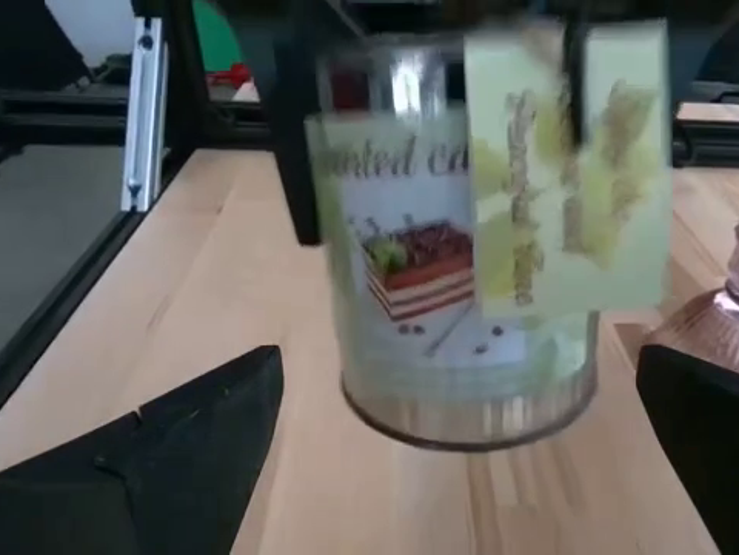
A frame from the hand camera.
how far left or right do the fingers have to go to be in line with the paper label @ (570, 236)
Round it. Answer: Maybe 2 cm to the right.
